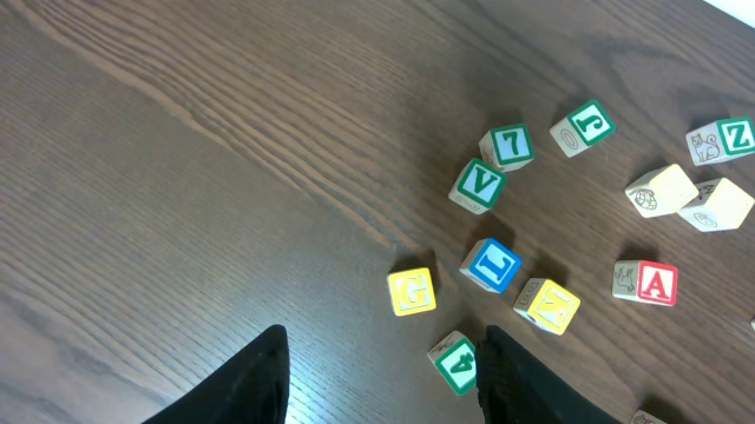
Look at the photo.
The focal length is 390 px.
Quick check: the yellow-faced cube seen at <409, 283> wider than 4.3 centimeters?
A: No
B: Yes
A
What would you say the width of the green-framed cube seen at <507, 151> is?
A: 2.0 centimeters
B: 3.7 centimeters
B
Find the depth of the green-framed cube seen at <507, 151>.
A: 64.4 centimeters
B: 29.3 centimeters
B
